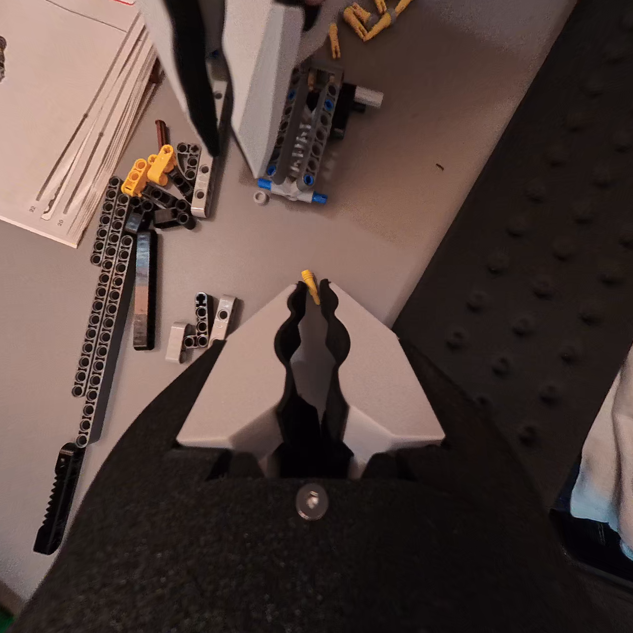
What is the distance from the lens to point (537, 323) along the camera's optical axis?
0.127 metres

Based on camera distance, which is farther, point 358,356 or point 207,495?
point 358,356

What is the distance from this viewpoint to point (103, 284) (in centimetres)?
15.2

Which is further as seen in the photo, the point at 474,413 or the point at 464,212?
the point at 464,212

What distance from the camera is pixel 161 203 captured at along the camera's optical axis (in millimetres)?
157

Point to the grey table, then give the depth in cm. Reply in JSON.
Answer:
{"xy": [428, 137], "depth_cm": 16.1}

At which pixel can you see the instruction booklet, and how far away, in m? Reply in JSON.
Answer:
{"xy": [51, 120], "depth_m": 0.170}

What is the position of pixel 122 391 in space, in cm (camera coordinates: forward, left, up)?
(15.3, 11.2, -4.3)

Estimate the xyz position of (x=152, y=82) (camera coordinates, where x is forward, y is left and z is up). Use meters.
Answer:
(0.174, 0.108, 0.154)

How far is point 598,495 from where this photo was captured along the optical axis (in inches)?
8.35

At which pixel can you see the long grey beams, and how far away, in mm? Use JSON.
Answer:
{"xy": [103, 301], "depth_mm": 151}

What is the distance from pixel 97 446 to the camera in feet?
0.494

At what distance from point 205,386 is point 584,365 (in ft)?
0.536

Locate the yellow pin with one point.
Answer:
(310, 286)

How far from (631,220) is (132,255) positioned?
263mm

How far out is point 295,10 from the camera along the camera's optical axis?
3.36 inches

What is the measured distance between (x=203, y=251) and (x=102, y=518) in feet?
0.450

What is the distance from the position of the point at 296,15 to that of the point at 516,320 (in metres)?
0.149

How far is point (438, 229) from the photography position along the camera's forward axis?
0.155 metres

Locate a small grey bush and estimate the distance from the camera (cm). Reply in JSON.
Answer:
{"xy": [261, 197], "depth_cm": 16.1}

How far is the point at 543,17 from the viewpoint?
16.4 centimetres

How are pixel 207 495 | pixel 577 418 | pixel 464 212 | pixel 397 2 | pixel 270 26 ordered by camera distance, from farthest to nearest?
pixel 397 2
pixel 464 212
pixel 577 418
pixel 270 26
pixel 207 495
